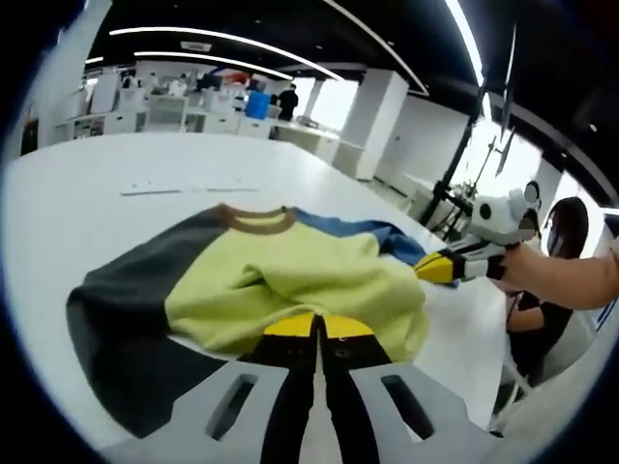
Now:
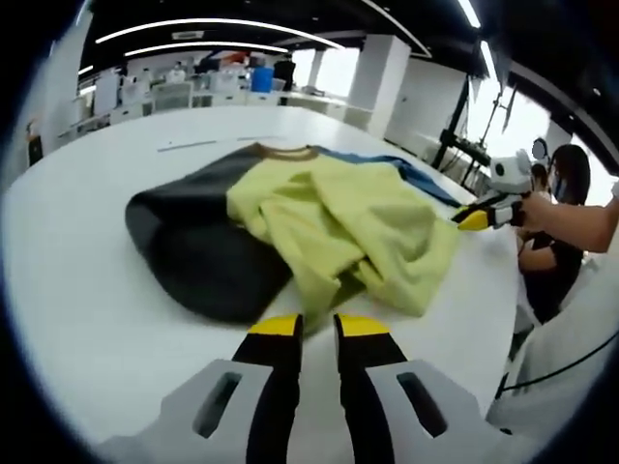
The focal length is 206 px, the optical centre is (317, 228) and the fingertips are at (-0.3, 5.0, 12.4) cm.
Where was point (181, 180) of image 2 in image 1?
[127, 261]
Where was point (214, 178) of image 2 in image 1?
[162, 263]
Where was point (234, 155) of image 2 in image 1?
[194, 222]
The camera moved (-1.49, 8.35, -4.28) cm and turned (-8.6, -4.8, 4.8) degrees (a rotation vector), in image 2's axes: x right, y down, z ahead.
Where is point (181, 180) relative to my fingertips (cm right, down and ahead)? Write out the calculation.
Match in image 1: (127, 261)
Lens distortion: too large to triangulate
Estimated depth ~ 20.1 cm
Right of the camera ~ -16.3 cm
Down from the camera ~ -5.8 cm
Offset = (right, down, depth) - fingertips = (-16.3, -5.8, 20.1) - (-0.3, 5.0, 12.4) = (-16.0, -10.8, 7.7) cm
Would closing now pinch that exact spot? no
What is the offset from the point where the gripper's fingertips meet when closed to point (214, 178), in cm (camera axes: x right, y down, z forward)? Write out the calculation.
Match in image 1: (162, 263)
Lens distortion: too large to triangulate
Estimated depth ~ 22.4 cm
Right of the camera ~ -12.7 cm
Down from the camera ~ -6.2 cm
Offset = (right, down, depth) - fingertips = (-12.7, -6.2, 22.4) - (-0.3, 5.0, 12.4) = (-12.4, -11.2, 10.0) cm
Would closing now pinch that exact spot? no
